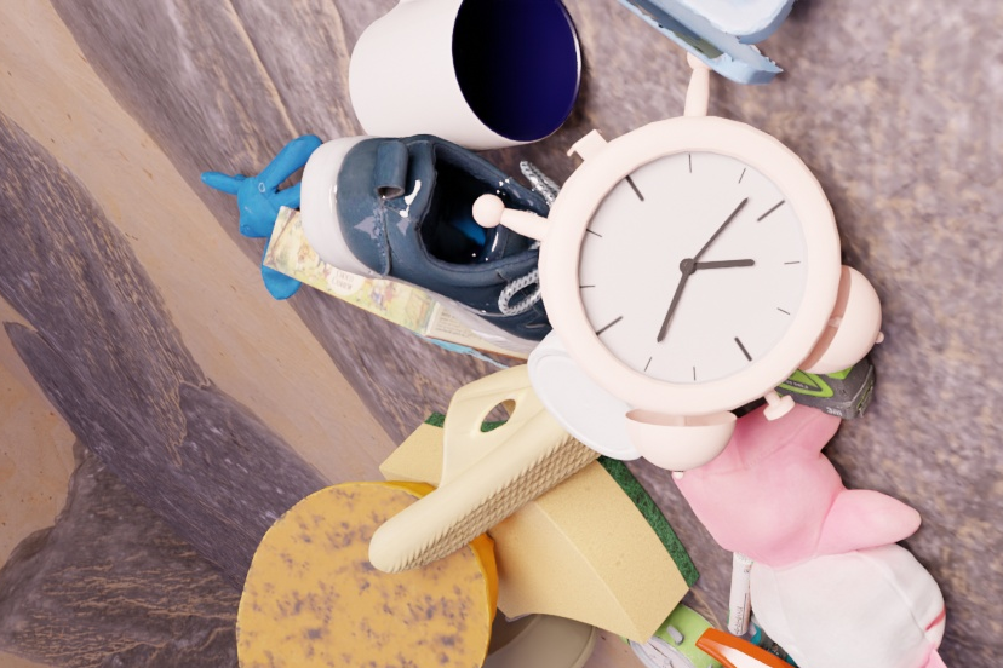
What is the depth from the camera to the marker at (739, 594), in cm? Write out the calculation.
Edges: (743, 555), (737, 636)
True span across the view: about 6.0 cm
Apparent span = sqrt((743 - 737)^2 + (636 - 555)^2) = 81 px
Focal length: about 1110 px
Distance from the camera = focal length * true span / apparent span = 1110 * 6.0 / 81 = 82.2 cm
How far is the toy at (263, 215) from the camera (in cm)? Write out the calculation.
Edges: (288, 143), (288, 298)
True span across the view: about 12.0 cm
Apparent span = 298 - 143 = 155 px
Distance from the camera = focal length * true span / apparent span = 1110 * 12.0 / 155 = 85.9 cm
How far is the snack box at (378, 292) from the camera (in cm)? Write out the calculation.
Edges: (269, 240), (527, 356)
True span across the view: about 18.2 cm
Apparent span = sqrt((527 - 269)^2 + (356 - 240)^2) = 283 px
Distance from the camera = focal length * true span / apparent span = 1110 * 18.2 / 283 = 71.4 cm
